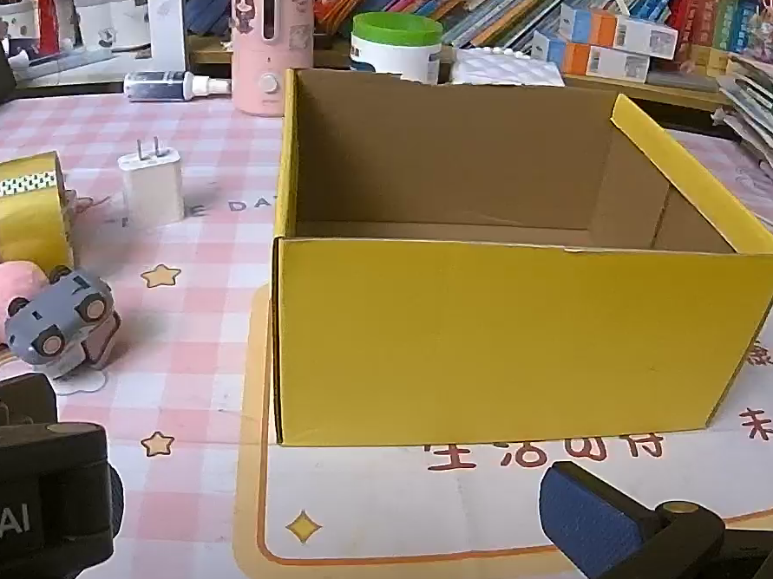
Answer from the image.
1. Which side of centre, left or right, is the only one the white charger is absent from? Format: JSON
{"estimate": "right"}
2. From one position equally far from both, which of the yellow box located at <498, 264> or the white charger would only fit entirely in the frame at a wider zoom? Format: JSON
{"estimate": "the yellow box"}
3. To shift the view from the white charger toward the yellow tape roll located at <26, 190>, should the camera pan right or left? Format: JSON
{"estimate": "left"}
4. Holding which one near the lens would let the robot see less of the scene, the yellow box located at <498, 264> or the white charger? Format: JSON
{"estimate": "the yellow box"}
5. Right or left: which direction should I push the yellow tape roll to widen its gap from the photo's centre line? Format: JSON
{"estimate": "left"}
